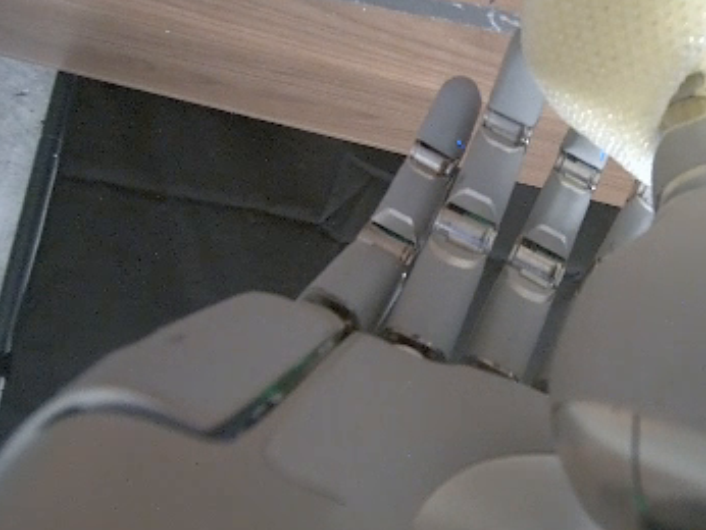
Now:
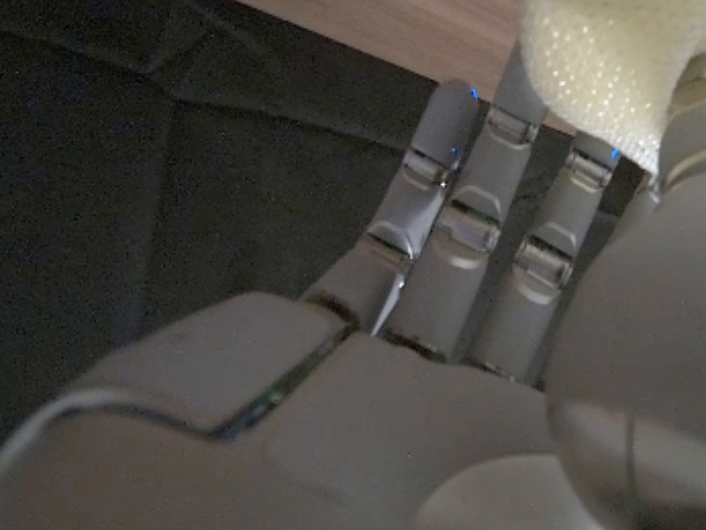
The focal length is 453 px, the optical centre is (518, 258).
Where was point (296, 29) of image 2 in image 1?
hidden
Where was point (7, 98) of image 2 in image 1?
[221, 256]
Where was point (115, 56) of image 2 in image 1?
[297, 212]
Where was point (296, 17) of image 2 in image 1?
hidden
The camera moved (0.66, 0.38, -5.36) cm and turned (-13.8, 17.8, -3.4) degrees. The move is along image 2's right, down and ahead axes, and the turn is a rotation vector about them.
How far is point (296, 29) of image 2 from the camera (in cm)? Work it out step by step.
In image 1: hidden, so can't triangulate
Estimated depth: about 47.4 cm
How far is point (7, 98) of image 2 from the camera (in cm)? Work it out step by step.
In image 1: (221, 256)
Lens distortion: small, but non-square pixels can throw off triangulation
Estimated depth: about 42.6 cm
